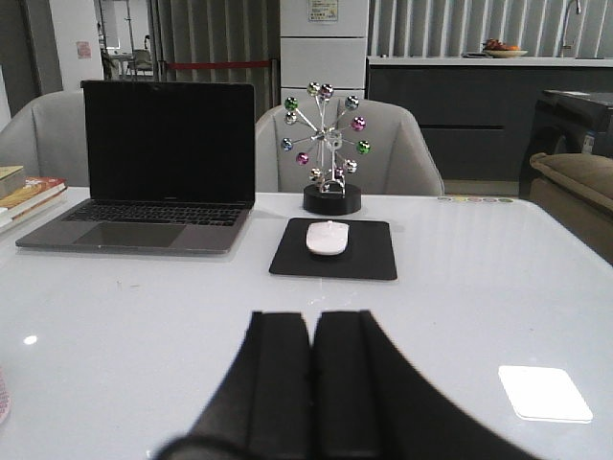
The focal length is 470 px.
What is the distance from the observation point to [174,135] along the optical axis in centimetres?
81.6

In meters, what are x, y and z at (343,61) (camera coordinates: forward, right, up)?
(3.006, 0.254, 0.997)

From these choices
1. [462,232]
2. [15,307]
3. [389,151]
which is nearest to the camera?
[15,307]

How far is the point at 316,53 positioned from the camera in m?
3.019

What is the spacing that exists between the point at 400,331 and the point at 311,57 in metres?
2.805

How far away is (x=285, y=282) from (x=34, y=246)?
0.367m

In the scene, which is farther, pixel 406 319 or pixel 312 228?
pixel 312 228

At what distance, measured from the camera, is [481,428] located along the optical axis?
0.254 ft

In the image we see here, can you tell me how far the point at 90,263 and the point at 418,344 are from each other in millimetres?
428

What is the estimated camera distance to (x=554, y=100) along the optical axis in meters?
1.918

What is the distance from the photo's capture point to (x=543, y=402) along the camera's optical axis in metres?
0.382

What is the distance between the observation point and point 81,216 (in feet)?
2.499

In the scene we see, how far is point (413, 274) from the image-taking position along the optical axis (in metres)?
0.591

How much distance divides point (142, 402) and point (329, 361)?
335mm

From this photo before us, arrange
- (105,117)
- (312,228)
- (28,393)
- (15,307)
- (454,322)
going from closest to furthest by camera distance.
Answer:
(28,393), (454,322), (15,307), (312,228), (105,117)

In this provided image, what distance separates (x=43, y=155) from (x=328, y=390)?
128.1 centimetres

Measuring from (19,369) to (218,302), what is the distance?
194mm

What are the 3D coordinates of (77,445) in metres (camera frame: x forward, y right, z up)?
(0.343, -0.163, -0.163)

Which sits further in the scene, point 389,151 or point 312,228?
point 389,151

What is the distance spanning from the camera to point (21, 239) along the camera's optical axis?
0.675 meters

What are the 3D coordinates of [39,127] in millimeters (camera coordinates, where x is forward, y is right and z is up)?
(1174, -650, 224)

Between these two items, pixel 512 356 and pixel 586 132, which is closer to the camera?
pixel 512 356

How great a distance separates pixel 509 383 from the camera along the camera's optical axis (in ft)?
1.319
